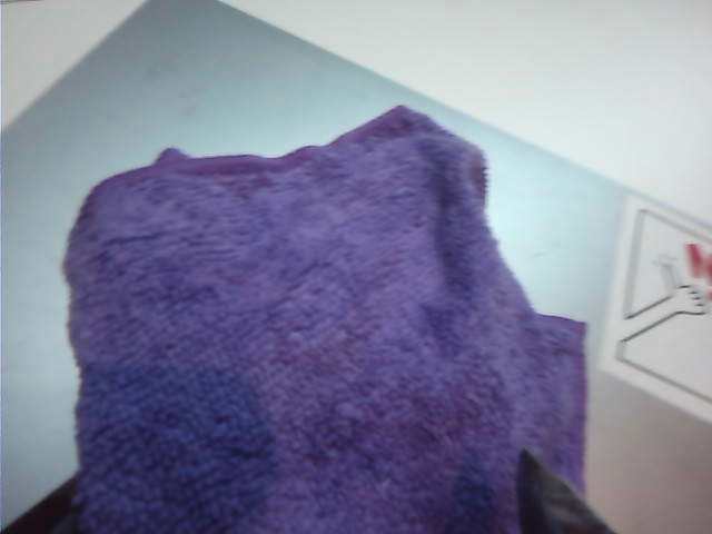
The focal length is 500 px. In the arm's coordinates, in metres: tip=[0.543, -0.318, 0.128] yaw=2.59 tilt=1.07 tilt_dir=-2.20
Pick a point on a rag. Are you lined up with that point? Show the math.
Rag: pixel (310, 357)
Spot straight below the gripper: (313, 477)
Gap right in the image: about -0.001 m
Gap up in the image: about 0.025 m
Image right, in the arm's axes = (cos(yaw), sin(yaw)) = (cos(2.59), sin(2.59)) = (-0.852, 0.524)
Image up, in the arm's axes = (-sin(yaw), cos(yaw)) = (-0.524, -0.852)
Move = gap right * image right + gap up * image up = -0.001 * (-0.852, 0.524) + 0.025 * (-0.524, -0.852) = (-0.012, -0.022) m
Target = tip + move = (0.543, -0.318) + (-0.012, -0.022) = (0.531, -0.340) m
Length of the move = sqrt((-0.012)^2 + (-0.022)^2) = 0.025 m
Lined up (within 0.02 m)? 0.025 >= 0.02, so no
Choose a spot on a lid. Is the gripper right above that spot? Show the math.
Lid: pixel (179, 89)
Spot straight below the gripper: (313, 477)
Gap right in the image: about -0.062 m
Gap up in the image: about 0.150 m
Image right, in the arm's axes = (cos(yaw), sin(yaw)) = (cos(2.59), sin(2.59)) = (-0.852, 0.524)
Image up, in the arm's axes = (-sin(yaw), cos(yaw)) = (-0.524, -0.852)
Move = gap right * image right + gap up * image up = -0.062 * (-0.852, 0.524) + 0.150 * (-0.524, -0.852) = (-0.026, -0.160) m
Target = tip + move = (0.543, -0.318) + (-0.026, -0.160) = (0.517, -0.478) m
Length of the move = sqrt((-0.026)^2 + (-0.160)^2) = 0.162 m
Lined up (within 0.02 m)? 0.162 >= 0.02, so no
